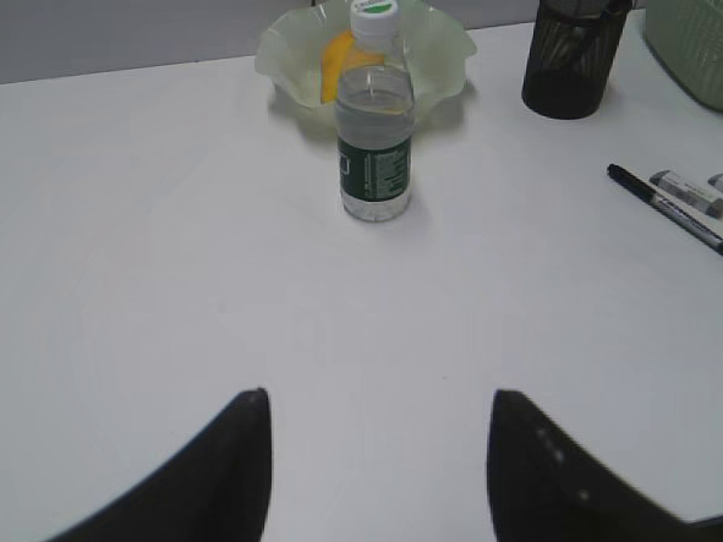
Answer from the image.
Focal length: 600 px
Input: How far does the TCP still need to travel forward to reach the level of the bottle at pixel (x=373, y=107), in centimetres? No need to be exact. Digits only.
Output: 34
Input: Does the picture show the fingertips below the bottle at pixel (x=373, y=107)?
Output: yes
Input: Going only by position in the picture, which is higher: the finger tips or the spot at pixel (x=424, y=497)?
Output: the finger tips
